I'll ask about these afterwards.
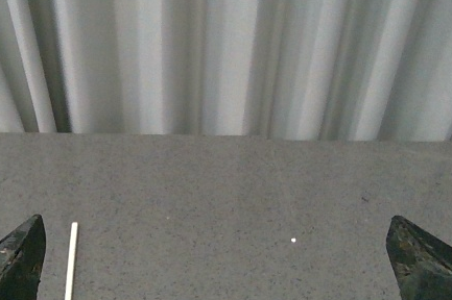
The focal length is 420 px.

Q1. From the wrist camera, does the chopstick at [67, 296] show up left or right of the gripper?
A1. left

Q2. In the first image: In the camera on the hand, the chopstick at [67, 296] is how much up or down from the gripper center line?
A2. down: 27.5 cm

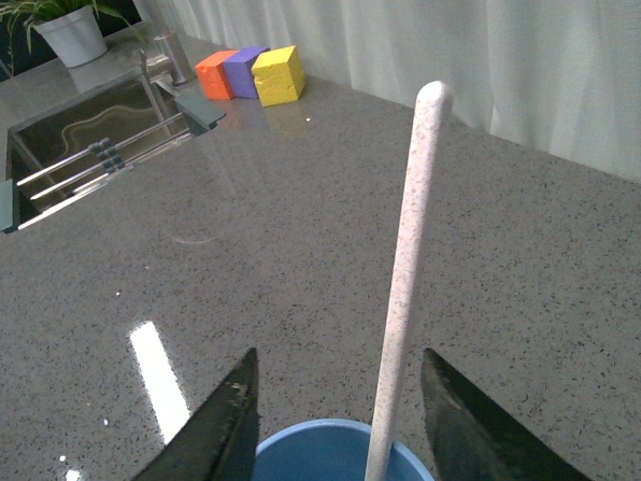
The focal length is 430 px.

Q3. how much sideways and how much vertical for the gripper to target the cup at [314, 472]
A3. left: 0.1 cm, down: 8.7 cm

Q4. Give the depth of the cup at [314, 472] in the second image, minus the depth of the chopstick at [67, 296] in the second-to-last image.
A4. -23.9 cm

